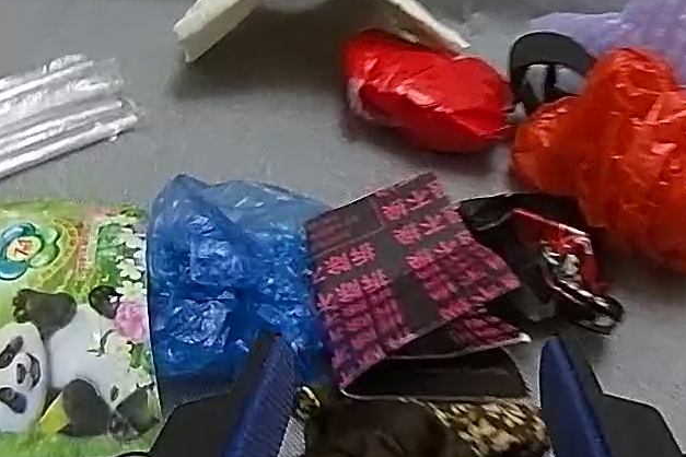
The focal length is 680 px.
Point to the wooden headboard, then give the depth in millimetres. No wooden headboard in this image
Please report the distance between the lens and the blue plastic bag. Roughly 172 millimeters
Does the photo show a dark pink-printed packet? Reply YES or NO. YES
